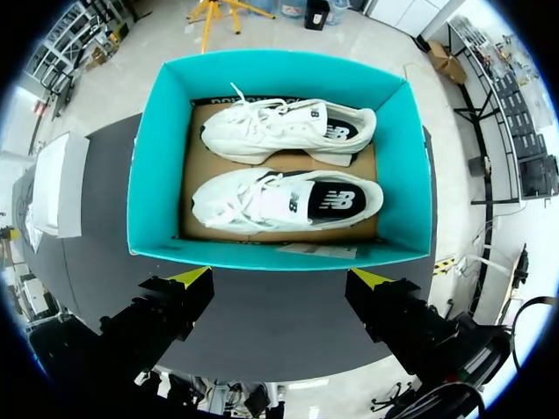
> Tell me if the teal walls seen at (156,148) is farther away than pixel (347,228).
no
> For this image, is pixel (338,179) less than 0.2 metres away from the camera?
no
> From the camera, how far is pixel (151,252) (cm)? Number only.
18.5
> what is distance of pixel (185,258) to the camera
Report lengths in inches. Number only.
7.1
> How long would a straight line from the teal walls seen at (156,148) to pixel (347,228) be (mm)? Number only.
359
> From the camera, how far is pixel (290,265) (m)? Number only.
0.192
